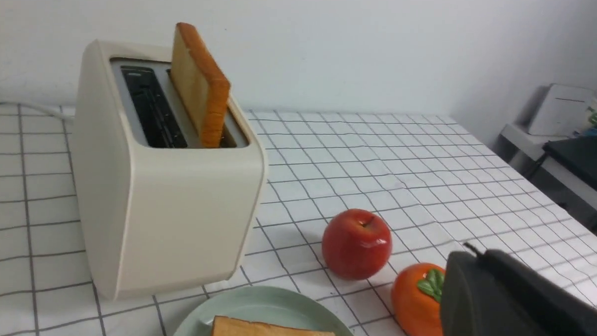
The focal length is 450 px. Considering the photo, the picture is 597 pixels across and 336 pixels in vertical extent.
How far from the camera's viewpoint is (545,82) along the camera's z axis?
46.19 inches

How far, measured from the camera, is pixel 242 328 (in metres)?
0.404

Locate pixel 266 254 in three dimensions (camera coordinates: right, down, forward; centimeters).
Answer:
(-3.8, 10.2, 52.8)

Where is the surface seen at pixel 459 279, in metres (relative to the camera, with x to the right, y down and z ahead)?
(0.037, 0.026, 0.103)

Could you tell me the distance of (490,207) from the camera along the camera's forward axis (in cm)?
80.2

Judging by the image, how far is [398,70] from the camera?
0.930 meters

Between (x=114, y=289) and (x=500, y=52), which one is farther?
(x=500, y=52)

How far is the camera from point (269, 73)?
79.3 cm

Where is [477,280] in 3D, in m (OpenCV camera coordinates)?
(0.039, 0.025, 0.099)

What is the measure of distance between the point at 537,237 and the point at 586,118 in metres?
0.755

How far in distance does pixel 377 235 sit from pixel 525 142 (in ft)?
2.833

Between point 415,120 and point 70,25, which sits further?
point 415,120

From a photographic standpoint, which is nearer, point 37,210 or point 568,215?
point 37,210

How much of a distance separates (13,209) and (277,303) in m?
0.291

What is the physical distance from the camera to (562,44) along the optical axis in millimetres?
1103

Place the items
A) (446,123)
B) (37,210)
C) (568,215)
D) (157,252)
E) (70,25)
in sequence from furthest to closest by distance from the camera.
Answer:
(446,123), (568,215), (70,25), (37,210), (157,252)

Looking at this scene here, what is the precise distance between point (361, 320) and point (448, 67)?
68.3 centimetres

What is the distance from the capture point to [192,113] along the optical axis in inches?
15.95

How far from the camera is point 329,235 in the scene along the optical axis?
0.516 m

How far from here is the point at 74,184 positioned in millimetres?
528

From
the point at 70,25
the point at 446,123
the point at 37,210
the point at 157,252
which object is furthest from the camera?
the point at 446,123

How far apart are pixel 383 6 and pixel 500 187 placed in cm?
41.6

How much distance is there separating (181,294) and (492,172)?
28.29 inches
